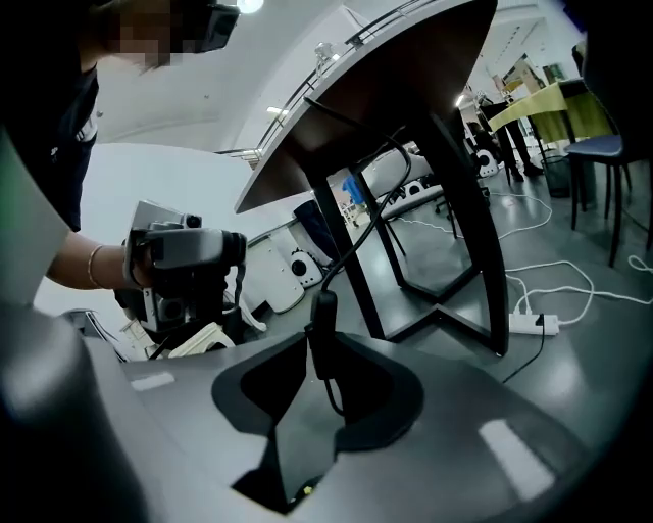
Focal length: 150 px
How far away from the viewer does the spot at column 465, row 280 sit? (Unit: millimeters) 563
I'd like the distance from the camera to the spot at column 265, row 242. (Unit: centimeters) 138.1
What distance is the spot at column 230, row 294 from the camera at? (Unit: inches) 45.4
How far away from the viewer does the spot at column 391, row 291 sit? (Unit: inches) 35.3
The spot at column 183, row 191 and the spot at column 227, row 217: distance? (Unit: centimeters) 62.7
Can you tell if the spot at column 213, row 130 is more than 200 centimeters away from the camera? yes
